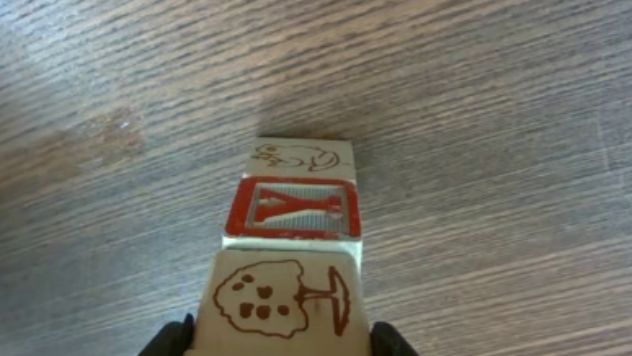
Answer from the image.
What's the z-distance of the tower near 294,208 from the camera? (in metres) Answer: around 0.123 metres
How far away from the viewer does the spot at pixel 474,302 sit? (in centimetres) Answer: around 19.1 centimetres
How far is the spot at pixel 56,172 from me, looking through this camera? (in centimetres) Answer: around 17.2 centimetres
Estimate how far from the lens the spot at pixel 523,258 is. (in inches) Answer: around 7.2 inches
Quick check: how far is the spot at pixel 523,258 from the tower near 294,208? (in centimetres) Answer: around 9.8 centimetres
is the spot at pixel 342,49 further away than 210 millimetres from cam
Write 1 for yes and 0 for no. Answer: 0
